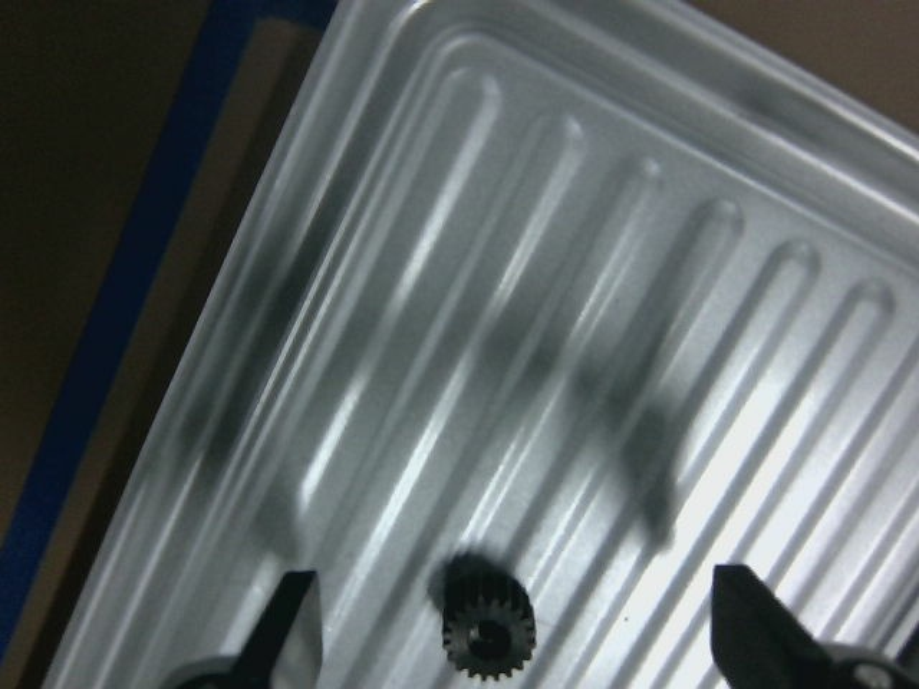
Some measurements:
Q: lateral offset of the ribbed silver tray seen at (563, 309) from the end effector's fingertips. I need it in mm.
11 millimeters to the right.
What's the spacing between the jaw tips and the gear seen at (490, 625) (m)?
0.011 meters.
